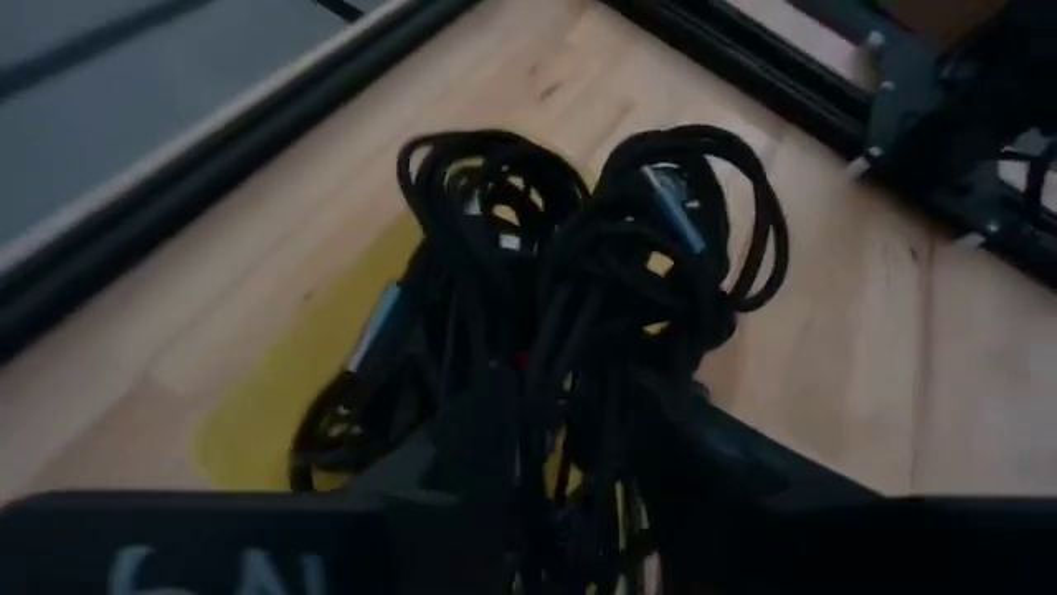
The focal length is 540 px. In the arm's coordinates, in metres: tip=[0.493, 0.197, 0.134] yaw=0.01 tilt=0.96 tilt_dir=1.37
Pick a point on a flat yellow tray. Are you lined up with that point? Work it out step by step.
Flat yellow tray: pixel (271, 420)
Going straight down, the gripper lands at: (461, 526)
Error right in the image ≈ -0.082 m
Error up in the image ≈ 0.036 m
Image right, in the arm's axes = (cos(yaw), sin(yaw)) = (cos(0.01), sin(0.01)) = (1.000, 0.010)
Image up, in the arm's axes = (-sin(yaw), cos(yaw)) = (-0.010, 1.000)
Move = error right × image right + error up × image up = -0.082 × (1.000, 0.010) + 0.036 × (-0.010, 1.000) = (-0.082, 0.035) m
New position = tip + move = (0.493, 0.197) + (-0.082, 0.035) = (0.411, 0.232) m
Distance to move = √((-0.082)² + 0.035²) = 0.089 m
Lined up (within 0.02 m)? 0.089 ≥ 0.02, so no
